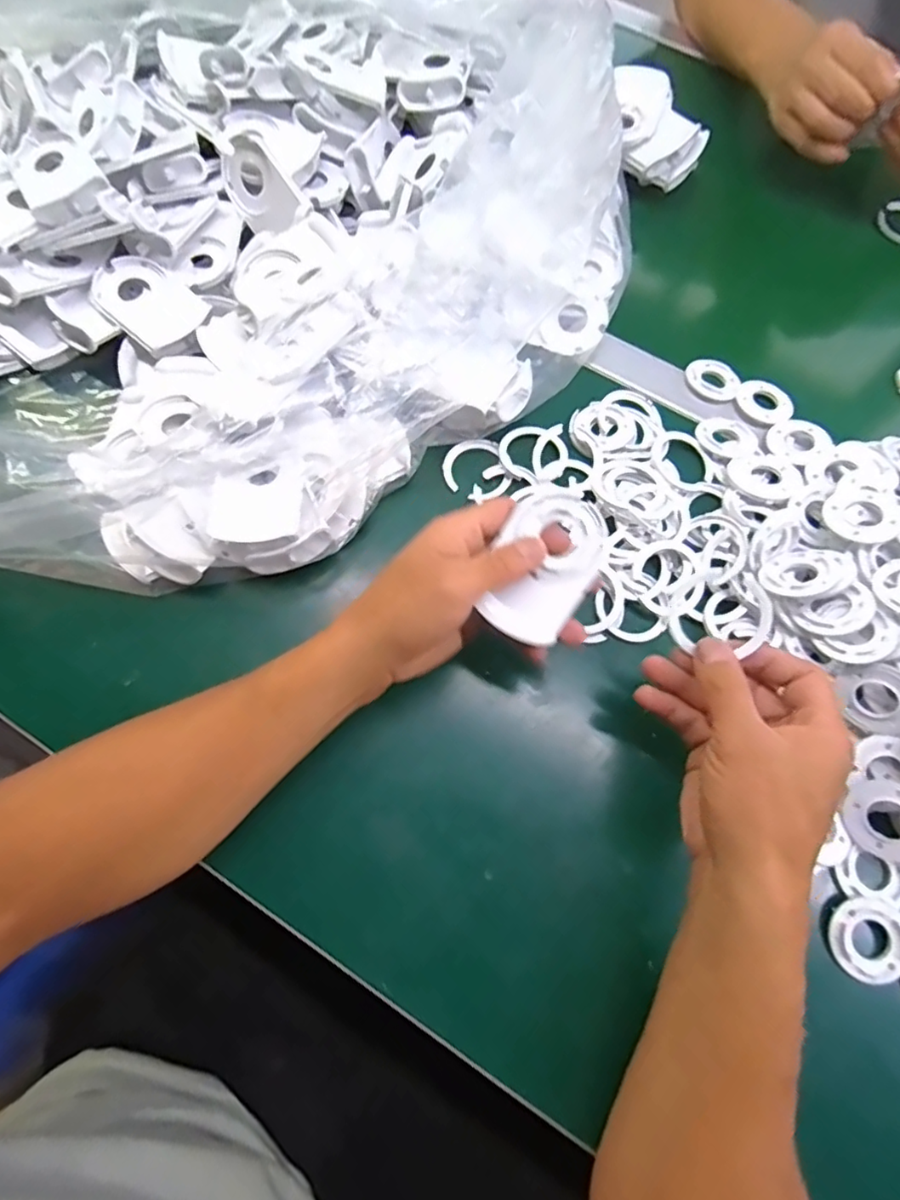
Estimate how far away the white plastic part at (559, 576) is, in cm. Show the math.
Edges: (581, 499), (502, 634)
Real span ≈ 8.8 cm
Apparent span = sqrt((581 - 502)^2 + (634 - 499)^2) = 156 px
Focal length ≈ 570 px
Distance from the camera = focal length * real span / apparent span = 570 * 8.8 / 156 = 32.2 cm
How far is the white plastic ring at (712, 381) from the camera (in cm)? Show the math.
Edges: (686, 381), (741, 381)
Real span ≈ 4.4 cm
Apparent span = 741 - 686 = 55 px
Distance from the camera = focal length * real span / apparent span = 570 * 4.4 / 55 = 45.6 cm
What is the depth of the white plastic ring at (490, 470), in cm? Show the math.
Edges: (442, 476), (510, 476)
Real span ≈ 5.1 cm
Apparent span = 510 - 442 = 68 px
Distance from the camera = focal length * real span / apparent span = 570 * 5.1 / 68 = 42.8 cm
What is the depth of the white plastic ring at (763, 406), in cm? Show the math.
Edges: (735, 403), (792, 403)
Real span ≈ 4.5 cm
Apparent span = 792 - 735 = 57 px
Distance from the camera = focal length * real span / apparent span = 570 * 4.5 / 57 = 45.0 cm
